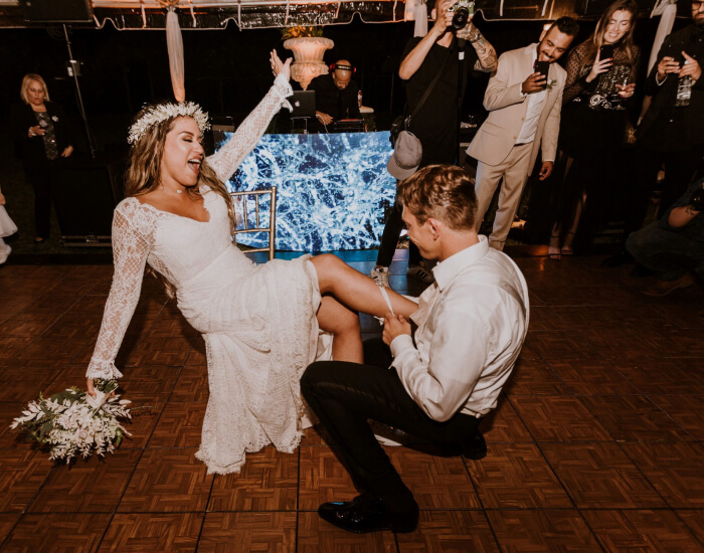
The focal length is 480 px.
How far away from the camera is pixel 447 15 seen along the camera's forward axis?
302cm

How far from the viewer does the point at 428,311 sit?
1.71 metres

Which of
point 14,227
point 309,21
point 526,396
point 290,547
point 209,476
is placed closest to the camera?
point 290,547

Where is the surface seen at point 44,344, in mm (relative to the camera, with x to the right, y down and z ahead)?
(-1864, 412, 2893)

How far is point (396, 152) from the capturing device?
3.34 meters

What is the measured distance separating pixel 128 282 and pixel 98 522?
888 millimetres

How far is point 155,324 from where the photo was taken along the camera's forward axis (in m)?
3.14

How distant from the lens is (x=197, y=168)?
6.67 feet

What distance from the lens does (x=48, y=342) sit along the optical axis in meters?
2.91

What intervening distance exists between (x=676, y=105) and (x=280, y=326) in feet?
11.8

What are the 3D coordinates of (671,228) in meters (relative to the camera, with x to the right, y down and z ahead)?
(2.24, -0.33, 3.34)

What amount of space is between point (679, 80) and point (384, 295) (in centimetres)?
327

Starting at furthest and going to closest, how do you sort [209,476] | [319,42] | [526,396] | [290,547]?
[319,42] > [526,396] > [209,476] > [290,547]

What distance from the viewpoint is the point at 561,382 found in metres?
2.56

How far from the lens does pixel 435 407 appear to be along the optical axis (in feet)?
4.41

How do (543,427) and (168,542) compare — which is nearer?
(168,542)

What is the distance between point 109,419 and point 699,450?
2.52 m

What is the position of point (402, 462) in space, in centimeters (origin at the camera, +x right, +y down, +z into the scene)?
(22, 79, 204)

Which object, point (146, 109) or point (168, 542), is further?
point (146, 109)

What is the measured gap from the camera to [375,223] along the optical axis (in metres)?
4.39

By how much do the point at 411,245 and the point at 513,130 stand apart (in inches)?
44.5

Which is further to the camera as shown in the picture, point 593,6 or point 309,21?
point 309,21

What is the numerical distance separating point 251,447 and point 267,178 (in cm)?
267
